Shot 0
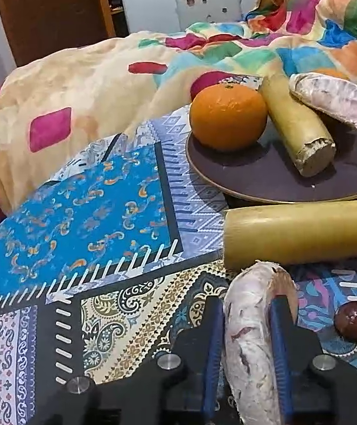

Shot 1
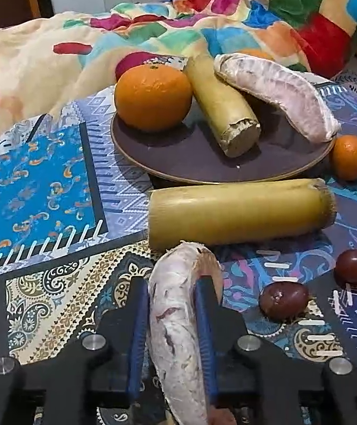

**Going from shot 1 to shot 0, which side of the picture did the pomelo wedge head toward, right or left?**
Right

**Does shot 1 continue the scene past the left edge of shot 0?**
No

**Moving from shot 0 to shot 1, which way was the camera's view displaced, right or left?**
Right

